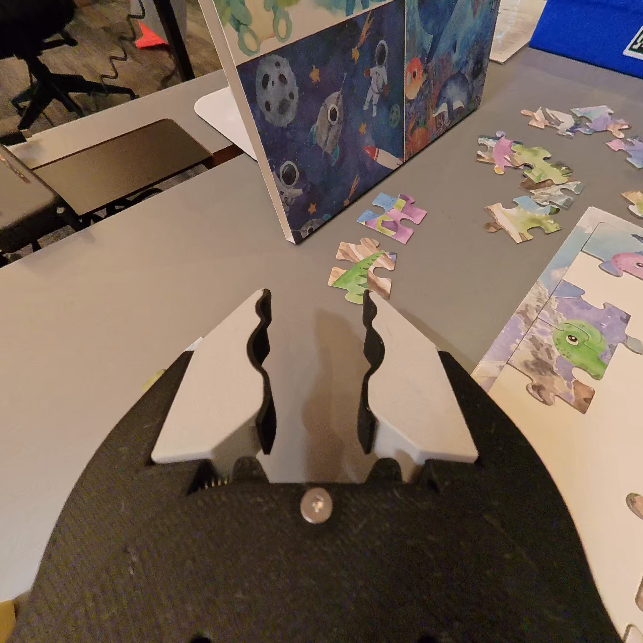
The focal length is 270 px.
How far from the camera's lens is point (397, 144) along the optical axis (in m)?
0.250

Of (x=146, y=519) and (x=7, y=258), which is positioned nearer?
(x=146, y=519)

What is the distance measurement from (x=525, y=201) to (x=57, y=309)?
1.290ft

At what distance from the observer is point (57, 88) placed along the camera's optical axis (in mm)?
1361

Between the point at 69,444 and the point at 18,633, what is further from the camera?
the point at 69,444

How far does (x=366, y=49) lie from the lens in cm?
18.5

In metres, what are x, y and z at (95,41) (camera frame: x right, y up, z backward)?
(-1.736, 2.151, -2.074)

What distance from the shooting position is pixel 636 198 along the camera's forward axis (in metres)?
0.247

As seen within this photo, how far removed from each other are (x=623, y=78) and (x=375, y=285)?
480 mm

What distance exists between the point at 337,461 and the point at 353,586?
115 mm

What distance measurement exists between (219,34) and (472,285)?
211 millimetres

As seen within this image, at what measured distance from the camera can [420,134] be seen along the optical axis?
0.268 metres

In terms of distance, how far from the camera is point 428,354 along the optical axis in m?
0.092

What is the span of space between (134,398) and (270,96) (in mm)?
196

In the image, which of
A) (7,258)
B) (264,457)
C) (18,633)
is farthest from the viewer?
(7,258)

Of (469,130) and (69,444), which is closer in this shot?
(69,444)

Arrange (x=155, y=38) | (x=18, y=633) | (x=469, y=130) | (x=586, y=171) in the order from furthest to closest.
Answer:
(x=155, y=38), (x=469, y=130), (x=586, y=171), (x=18, y=633)

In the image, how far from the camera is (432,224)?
0.235m

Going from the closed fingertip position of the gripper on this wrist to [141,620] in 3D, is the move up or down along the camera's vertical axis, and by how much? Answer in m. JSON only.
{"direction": "down", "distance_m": 0.056}

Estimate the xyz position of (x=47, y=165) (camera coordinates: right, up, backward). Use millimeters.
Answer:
(-273, 155, -269)

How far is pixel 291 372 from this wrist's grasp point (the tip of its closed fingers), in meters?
0.055

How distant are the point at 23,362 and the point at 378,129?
0.310 m

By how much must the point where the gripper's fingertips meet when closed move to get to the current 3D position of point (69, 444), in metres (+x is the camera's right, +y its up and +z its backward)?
(-0.144, -0.084, -0.001)

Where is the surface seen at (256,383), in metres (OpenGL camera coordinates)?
(-0.019, -0.019, -0.080)

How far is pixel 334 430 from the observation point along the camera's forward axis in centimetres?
15.8

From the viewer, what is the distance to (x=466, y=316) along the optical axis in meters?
0.192

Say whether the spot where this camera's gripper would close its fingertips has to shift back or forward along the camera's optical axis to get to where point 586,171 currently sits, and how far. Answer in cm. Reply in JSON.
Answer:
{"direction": "forward", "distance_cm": 11.3}
